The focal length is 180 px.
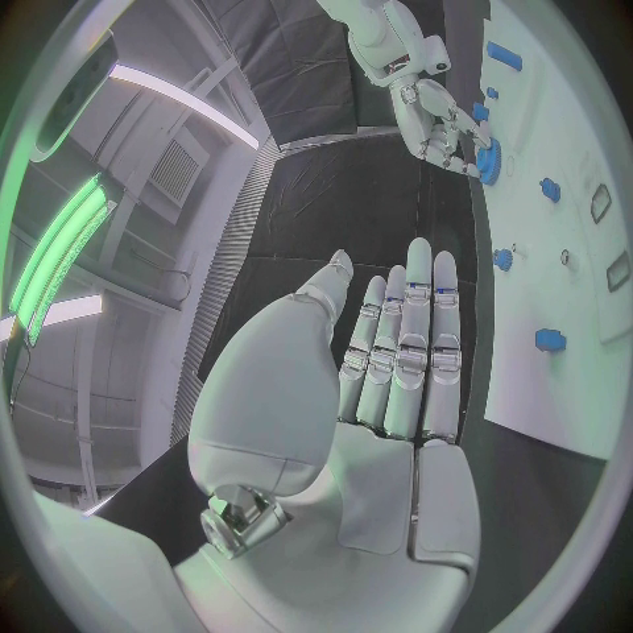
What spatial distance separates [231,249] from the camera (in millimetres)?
1173

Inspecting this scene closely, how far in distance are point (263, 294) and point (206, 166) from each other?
1.67 m

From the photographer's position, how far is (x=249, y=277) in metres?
1.02

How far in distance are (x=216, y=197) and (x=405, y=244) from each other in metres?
1.69

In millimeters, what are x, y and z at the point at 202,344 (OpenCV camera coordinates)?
(-807, 139, 1076)

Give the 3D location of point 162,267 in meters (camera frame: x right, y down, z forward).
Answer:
(-1.613, -0.437, 1.394)

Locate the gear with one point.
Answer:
[488, 161]

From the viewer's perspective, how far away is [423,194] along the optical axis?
2.257 feet

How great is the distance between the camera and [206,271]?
4.138 feet

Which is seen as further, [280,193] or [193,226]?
[193,226]

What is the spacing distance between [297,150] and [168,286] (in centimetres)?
159.6

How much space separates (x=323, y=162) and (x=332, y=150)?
0.359ft

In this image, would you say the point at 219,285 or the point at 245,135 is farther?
the point at 245,135

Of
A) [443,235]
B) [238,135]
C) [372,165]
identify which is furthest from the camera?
[238,135]

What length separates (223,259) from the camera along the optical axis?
3.907ft

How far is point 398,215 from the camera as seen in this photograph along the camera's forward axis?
72.3 centimetres

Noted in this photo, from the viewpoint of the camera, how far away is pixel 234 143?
5.039 ft

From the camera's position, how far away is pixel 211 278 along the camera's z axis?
1201 mm
